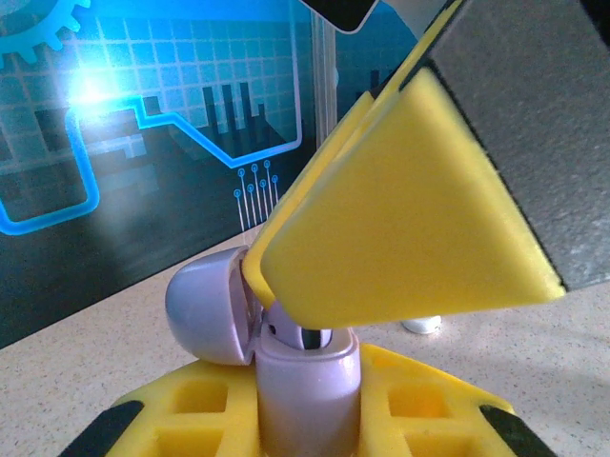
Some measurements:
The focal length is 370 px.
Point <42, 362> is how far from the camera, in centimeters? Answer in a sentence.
Seen from the camera, point <42, 362> lies at a depth of 46.8 cm.
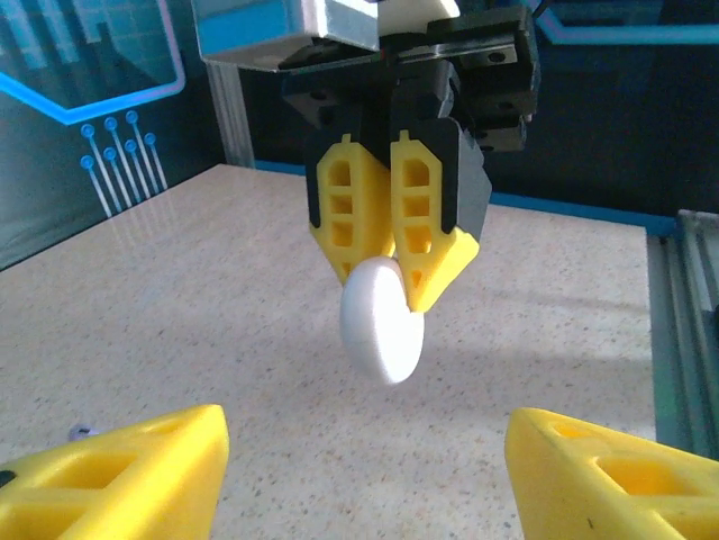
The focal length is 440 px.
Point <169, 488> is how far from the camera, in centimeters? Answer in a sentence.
Seen from the camera, point <169, 488> lies at a depth of 6.5 cm.
